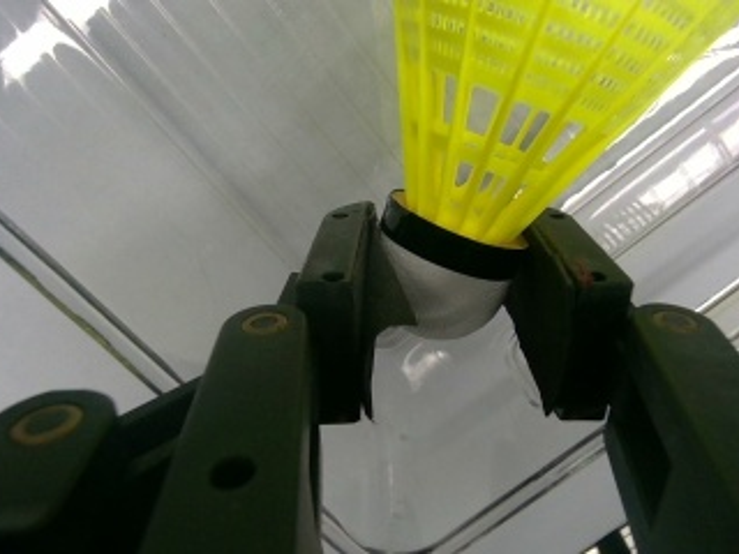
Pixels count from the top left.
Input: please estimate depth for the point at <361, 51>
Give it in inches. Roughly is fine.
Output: Roughly 5 inches.
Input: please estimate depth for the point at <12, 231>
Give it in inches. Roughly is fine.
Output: Roughly 5 inches.
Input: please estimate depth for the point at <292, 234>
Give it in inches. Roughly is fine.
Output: Roughly 6 inches.
